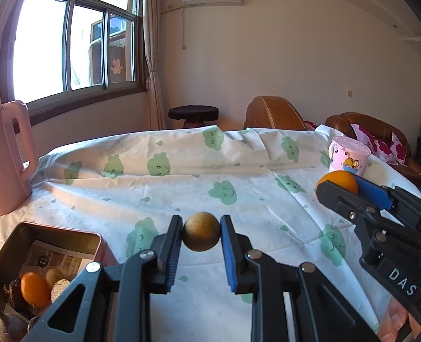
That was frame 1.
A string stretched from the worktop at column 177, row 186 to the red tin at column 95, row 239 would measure 170 millimeters.
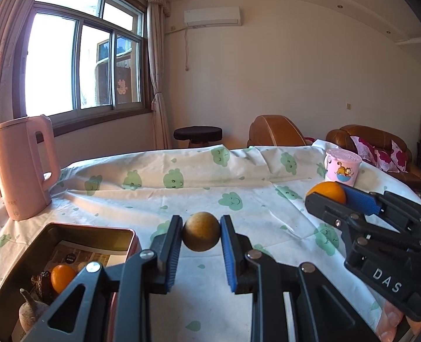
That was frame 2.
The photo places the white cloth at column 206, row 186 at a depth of 380 millimeters.
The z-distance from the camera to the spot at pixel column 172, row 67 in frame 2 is 2262 millimeters.
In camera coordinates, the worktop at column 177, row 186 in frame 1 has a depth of 294 millimeters.
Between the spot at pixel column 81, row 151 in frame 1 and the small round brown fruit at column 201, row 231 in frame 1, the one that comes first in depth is the small round brown fruit at column 201, row 231 in frame 1.
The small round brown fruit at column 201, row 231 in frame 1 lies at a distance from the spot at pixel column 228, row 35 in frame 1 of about 2560 millimeters.
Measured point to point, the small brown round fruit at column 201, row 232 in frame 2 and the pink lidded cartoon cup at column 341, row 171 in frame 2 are 393 millimeters apart.
